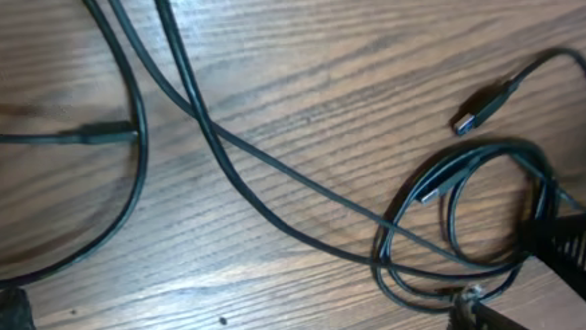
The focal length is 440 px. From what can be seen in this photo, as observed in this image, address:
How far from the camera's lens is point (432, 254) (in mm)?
323

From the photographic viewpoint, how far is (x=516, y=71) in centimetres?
30.4

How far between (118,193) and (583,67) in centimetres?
32.3

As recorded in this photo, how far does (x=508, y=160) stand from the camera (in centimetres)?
32.5

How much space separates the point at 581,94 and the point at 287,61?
0.758 feet

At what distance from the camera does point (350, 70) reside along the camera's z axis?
0.834 feet

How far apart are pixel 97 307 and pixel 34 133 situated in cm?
10.3

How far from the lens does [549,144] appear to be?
33.7 centimetres

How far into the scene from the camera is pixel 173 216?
23.6cm

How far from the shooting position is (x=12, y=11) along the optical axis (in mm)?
179

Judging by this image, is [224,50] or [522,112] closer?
[224,50]

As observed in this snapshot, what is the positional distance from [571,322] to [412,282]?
19.5 cm

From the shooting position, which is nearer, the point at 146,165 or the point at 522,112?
the point at 146,165

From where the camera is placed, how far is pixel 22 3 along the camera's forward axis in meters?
0.179

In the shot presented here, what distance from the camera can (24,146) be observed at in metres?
0.195

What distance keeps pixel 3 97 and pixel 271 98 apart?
132 mm

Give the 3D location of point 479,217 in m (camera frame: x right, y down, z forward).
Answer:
(0.133, 0.038, 0.331)

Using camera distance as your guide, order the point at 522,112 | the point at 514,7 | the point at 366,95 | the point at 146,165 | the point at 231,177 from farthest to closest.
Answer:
the point at 522,112 > the point at 514,7 > the point at 366,95 > the point at 231,177 > the point at 146,165

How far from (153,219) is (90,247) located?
36 mm

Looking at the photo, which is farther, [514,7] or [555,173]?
[555,173]

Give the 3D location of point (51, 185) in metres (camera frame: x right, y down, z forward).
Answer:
(-0.120, 0.010, 0.205)

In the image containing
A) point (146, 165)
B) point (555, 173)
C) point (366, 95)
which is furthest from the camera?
point (555, 173)

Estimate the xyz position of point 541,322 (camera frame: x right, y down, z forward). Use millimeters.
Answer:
(212, 136, 398)
